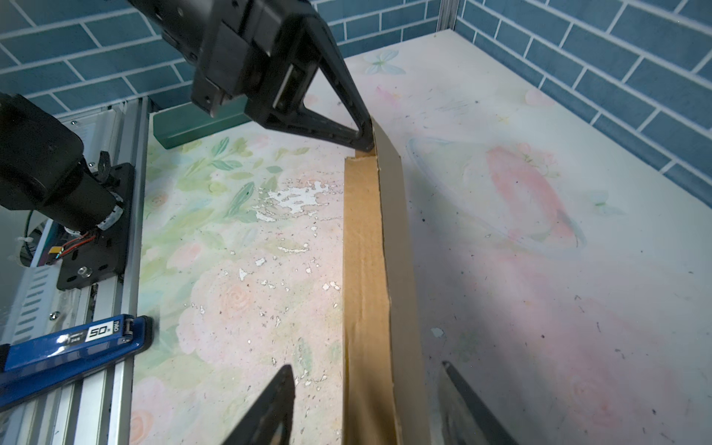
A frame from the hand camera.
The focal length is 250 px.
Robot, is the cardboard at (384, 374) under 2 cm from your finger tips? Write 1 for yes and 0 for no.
1

